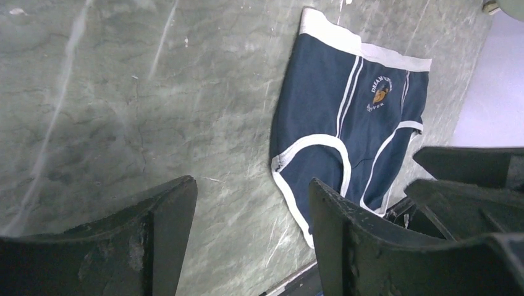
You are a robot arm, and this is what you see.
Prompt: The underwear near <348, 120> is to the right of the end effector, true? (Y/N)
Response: Y

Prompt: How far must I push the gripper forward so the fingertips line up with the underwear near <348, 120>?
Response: I'd say 0.092 metres.

